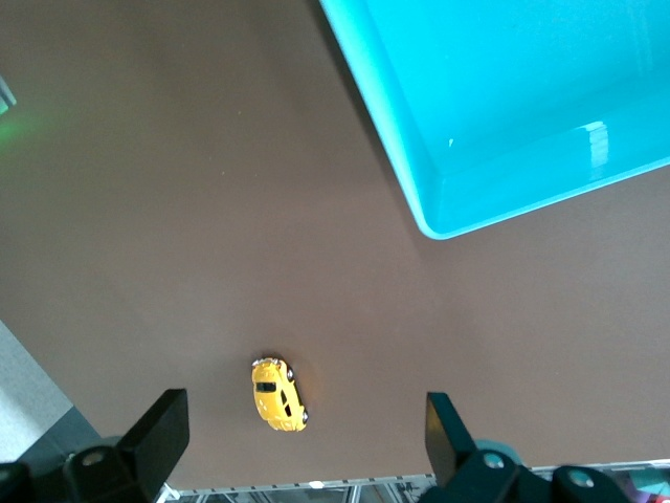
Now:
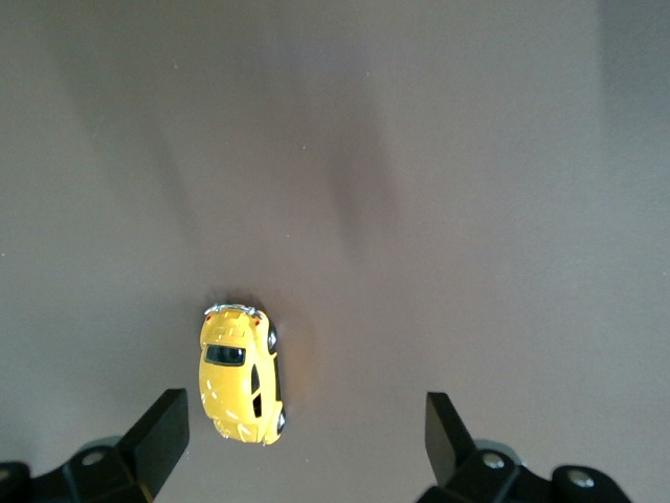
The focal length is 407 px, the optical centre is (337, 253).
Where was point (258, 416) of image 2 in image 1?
[289, 416]
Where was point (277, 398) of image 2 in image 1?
[300, 405]
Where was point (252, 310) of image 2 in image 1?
[276, 360]
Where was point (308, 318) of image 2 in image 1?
[307, 360]
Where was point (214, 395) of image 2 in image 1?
[265, 408]
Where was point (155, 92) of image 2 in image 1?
[208, 263]
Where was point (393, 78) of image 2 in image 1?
[319, 249]
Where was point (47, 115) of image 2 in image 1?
[157, 277]
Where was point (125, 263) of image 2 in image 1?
[206, 342]
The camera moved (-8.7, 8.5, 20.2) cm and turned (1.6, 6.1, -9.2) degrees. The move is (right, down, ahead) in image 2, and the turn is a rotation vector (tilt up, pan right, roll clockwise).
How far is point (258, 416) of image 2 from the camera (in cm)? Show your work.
Match in image 1: (289, 416)
Lens distortion: small
Corrected for the turn = (289, 416) rotated by (-1.6, -6.1, 9.2) degrees = (216, 419)
Parallax in x = 216 - 258 = -42 px
Pixels from centre = 216 - 337 = -121 px
Depth = (focal length * move right - pixels from centre * move ahead) / parallax = (407 * (-8.7) - (-121) * 20.2) / (-42) = (-3540.9 - (-2444.2)) / (-42) = -1096.7 / (-42) = 26.1 cm
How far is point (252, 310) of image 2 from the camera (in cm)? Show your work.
Match in image 1: (276, 360)
Lens distortion: small
Corrected for the turn = (276, 360) rotated by (-1.6, -6.1, 9.2) degrees = (212, 360)
Parallax in y = 360 - 310 = 50 px
Pixels from centre = 360 - 253 = 107 px
Depth = (focal length * move down - pixels from centre * move ahead) / parallax = (407 * 8.5 - 107 * 20.2) / 50 = (3459.5 - 2161.4) / 50 = 1298.1 / 50 = 26.0 cm
